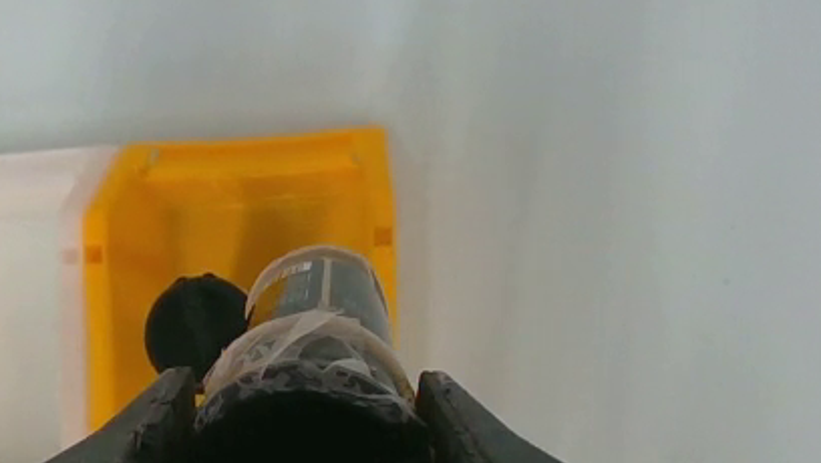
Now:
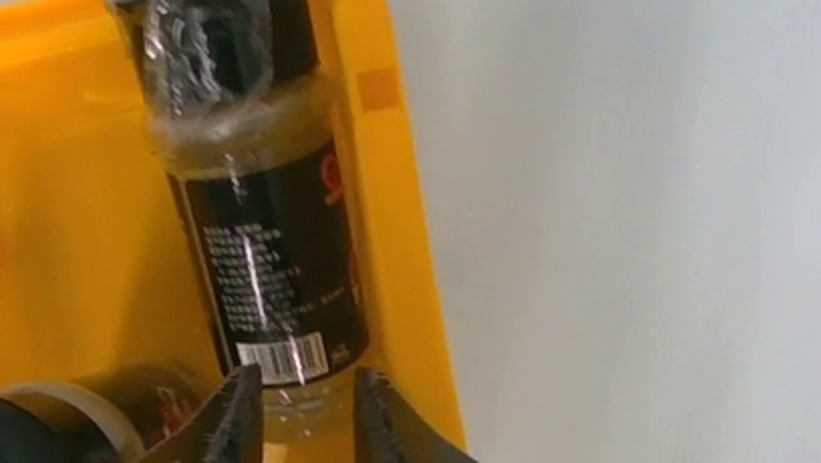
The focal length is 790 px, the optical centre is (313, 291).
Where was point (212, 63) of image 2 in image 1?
moved
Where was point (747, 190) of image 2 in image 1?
[594, 82]
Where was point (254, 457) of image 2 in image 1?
on the gripper
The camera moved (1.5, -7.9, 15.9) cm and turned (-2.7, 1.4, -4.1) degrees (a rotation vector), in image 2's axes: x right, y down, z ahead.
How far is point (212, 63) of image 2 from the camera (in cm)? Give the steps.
Match in image 1: it moved, so can't triangulate
Depth ≈ 14.4 cm
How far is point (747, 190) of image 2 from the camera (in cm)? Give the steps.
Match in image 1: (594, 82)
Lens distortion: small
Corrected for the turn = (594, 82) rotated by (2.7, -1.4, 4.1) degrees = (592, 64)
Parallax in x = 592 - 747 = -155 px
Pixels from centre = 592 - 313 = 279 px
Depth = (focal length × move right - pixels from centre × move ahead) / parallax = (790 × 1.5 - 279 × 15.9) / (-155) = (1185 - 4436.1) / (-155) = -3251.1 / (-155) = 21.0 cm
